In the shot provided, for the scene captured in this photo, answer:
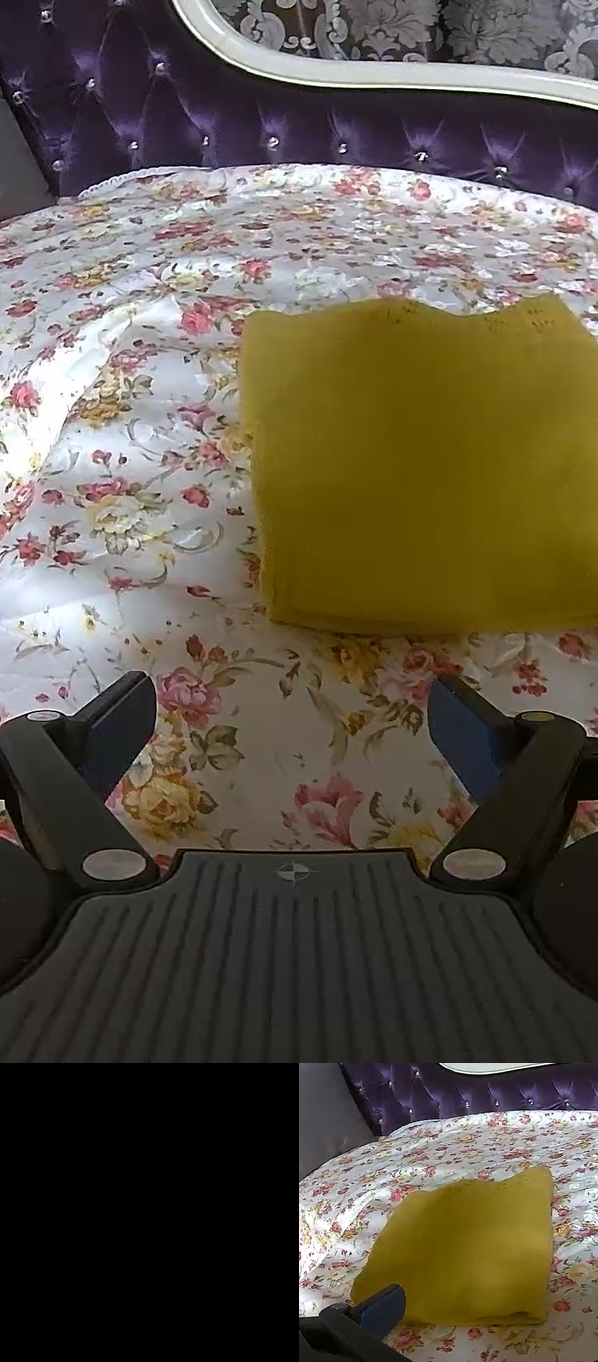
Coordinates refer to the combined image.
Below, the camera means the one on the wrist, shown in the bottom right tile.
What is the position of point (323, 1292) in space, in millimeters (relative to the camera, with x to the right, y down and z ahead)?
(-153, 93, 333)

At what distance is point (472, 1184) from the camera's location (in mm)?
429

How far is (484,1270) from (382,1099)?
793mm

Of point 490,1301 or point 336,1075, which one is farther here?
point 336,1075

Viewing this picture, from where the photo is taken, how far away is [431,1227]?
14.17 inches

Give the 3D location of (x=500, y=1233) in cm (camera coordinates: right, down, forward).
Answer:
(5.3, 2.2, 31.0)

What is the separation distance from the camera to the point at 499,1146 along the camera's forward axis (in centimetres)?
59.3

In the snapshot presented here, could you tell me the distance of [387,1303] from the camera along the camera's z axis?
0.383 ft

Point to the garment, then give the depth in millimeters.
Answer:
(469, 1251), 302 millimeters

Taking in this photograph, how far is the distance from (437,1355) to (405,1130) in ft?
2.366

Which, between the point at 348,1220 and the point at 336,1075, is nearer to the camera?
the point at 348,1220

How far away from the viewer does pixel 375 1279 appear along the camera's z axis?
0.986ft

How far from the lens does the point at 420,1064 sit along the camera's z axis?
842 millimetres

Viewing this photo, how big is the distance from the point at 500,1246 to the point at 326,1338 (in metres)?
0.231

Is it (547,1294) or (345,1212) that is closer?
(547,1294)

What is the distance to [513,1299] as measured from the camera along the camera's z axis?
0.779ft

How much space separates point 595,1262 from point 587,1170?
0.218 metres

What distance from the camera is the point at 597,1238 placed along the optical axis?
0.943ft
